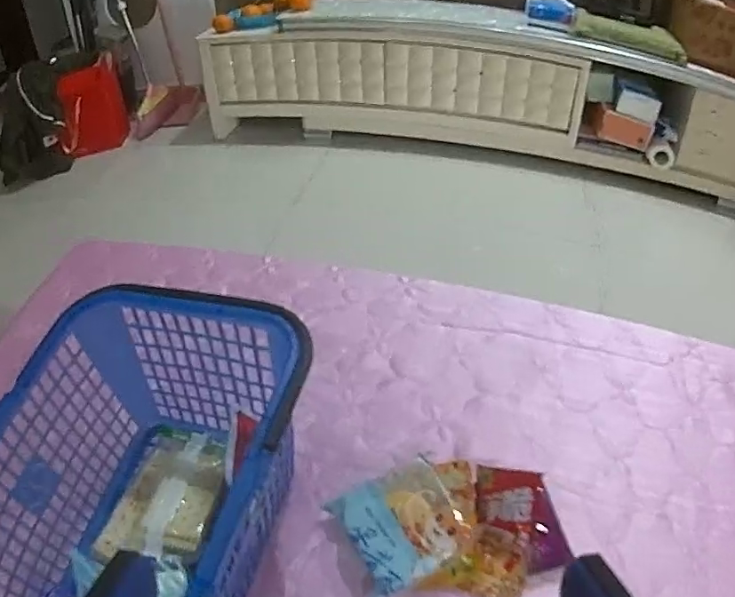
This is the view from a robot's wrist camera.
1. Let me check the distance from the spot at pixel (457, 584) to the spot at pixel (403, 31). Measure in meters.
1.44 meters
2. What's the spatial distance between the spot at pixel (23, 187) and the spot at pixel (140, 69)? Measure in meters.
0.64 meters
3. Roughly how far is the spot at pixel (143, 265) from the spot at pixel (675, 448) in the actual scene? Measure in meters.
0.55 meters
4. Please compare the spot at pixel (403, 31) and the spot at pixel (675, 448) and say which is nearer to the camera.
the spot at pixel (675, 448)
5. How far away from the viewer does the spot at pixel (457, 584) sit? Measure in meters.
0.31 meters
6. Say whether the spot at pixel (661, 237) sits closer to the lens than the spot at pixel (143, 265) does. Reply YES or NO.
NO
